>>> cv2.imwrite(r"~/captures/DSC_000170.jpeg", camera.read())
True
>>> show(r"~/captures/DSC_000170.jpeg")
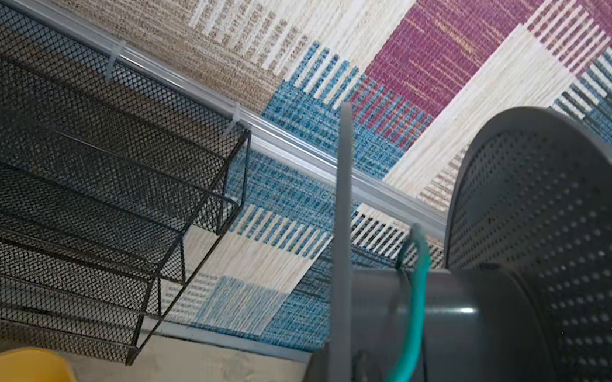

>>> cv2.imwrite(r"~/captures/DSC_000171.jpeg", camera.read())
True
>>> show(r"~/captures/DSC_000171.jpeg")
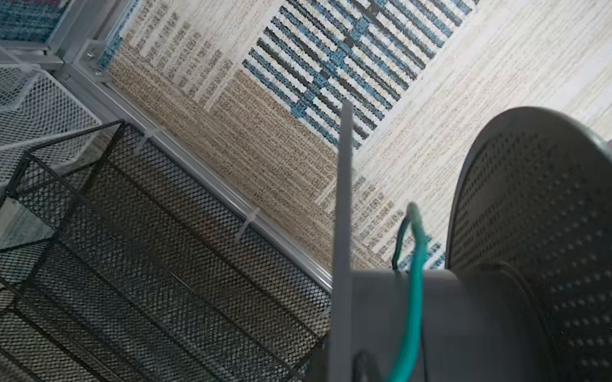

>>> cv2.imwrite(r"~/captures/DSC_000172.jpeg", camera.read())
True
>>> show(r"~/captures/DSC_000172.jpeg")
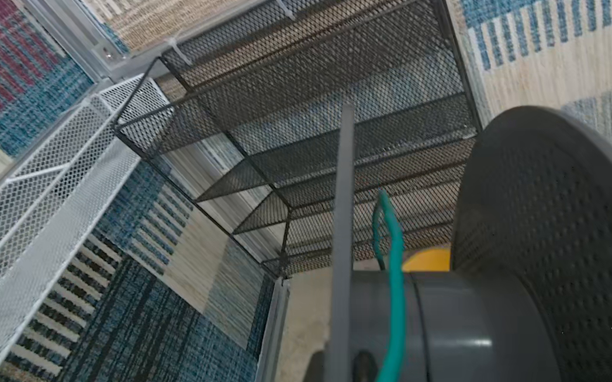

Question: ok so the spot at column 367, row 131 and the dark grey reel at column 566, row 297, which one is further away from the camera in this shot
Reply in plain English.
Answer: The spot at column 367, row 131, by depth.

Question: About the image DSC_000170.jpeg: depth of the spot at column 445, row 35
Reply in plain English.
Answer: Maybe 459 mm.

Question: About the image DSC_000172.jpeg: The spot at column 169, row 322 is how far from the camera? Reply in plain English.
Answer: 547 mm or so.

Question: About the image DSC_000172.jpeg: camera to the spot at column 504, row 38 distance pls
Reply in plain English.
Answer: The depth is 431 mm.

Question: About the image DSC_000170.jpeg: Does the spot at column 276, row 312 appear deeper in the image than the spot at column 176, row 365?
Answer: Yep.

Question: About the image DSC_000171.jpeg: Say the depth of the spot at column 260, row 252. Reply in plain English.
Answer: Approximately 459 mm.

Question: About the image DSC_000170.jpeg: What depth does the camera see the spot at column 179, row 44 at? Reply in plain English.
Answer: Somewhere near 445 mm.

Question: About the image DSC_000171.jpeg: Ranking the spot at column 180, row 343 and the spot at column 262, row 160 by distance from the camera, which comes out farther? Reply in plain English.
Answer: That's the spot at column 180, row 343.

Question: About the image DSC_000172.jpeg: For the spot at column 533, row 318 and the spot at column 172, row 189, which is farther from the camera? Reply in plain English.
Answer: That would be the spot at column 172, row 189.

